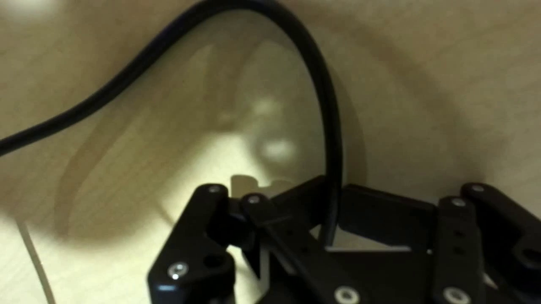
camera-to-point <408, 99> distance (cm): 13.0
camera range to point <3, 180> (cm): 20.4
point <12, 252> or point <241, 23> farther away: point <12, 252>
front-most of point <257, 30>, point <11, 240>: point <257, 30>
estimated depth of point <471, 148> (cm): 13.0
